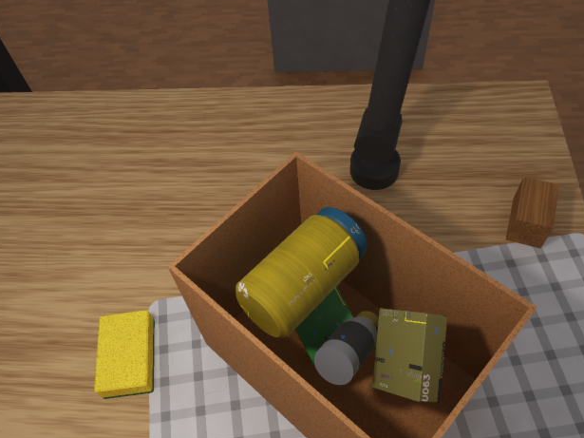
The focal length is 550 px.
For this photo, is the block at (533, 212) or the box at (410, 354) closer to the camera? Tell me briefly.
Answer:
Going with the box.
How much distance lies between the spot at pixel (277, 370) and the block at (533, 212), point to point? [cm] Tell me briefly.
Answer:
I'd say 45.5 centimeters.
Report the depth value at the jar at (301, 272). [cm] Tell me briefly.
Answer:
About 54.5 centimeters from the camera.
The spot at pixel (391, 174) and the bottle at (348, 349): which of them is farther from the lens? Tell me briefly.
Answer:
The spot at pixel (391, 174) is deeper.
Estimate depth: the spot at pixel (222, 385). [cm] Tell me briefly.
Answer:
I'd estimate 71.6 centimeters.
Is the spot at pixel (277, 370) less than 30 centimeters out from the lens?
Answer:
no
